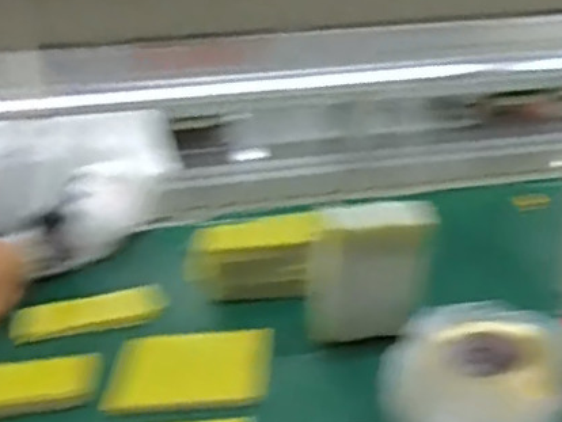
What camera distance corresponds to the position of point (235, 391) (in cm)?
85.9

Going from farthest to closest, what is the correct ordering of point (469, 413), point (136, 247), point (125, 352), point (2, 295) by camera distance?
point (136, 247), point (2, 295), point (125, 352), point (469, 413)

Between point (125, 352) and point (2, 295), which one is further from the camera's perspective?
point (2, 295)

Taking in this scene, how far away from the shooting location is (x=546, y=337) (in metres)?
0.725

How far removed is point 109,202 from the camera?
116.7 cm

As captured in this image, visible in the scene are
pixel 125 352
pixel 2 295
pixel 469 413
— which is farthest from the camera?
pixel 2 295

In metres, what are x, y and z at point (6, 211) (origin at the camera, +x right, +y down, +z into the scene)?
(-0.413, 0.005, 1.231)

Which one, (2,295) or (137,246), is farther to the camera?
(137,246)

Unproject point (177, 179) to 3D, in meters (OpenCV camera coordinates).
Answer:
(-0.159, -0.045, 1.243)

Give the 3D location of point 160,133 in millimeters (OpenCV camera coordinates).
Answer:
(-188, -119, 1285)

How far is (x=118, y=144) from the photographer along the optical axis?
1268 mm

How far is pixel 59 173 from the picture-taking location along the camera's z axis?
125.2 centimetres

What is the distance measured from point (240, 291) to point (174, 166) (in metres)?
0.387

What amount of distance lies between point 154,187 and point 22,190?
7.73 inches

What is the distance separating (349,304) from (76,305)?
35.1cm

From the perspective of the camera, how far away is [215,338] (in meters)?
0.873

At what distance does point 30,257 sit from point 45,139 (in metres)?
0.231

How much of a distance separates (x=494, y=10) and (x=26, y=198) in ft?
2.957

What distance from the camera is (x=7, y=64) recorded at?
0.439 metres

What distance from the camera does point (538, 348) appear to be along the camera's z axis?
71.5 cm

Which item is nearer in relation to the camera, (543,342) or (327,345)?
(543,342)

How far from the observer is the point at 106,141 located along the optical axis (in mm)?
1262

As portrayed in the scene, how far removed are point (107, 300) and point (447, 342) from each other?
454 mm
